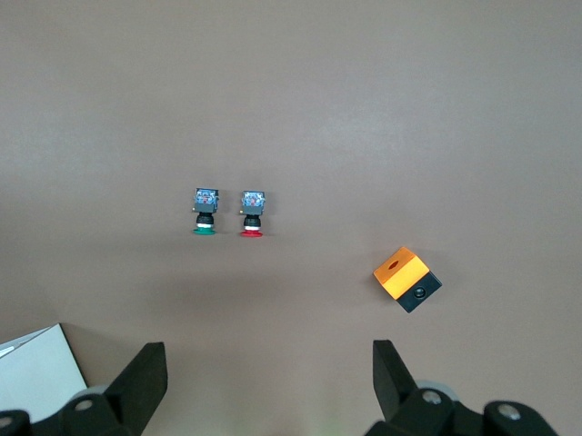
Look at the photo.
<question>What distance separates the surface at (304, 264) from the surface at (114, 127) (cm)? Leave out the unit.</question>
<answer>40.9</answer>
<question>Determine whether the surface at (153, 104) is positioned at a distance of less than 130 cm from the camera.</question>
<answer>Yep</answer>
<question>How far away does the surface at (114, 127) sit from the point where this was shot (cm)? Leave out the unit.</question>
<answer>60.6</answer>
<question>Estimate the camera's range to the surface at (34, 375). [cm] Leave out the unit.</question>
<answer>56.5</answer>
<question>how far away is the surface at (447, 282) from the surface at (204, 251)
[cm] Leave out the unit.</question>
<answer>43.8</answer>
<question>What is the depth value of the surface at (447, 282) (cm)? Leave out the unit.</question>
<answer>62.3</answer>
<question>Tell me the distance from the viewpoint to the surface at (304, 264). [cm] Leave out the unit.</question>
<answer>62.8</answer>
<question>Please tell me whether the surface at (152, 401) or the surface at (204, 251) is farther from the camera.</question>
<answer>surface at (204, 251)</answer>
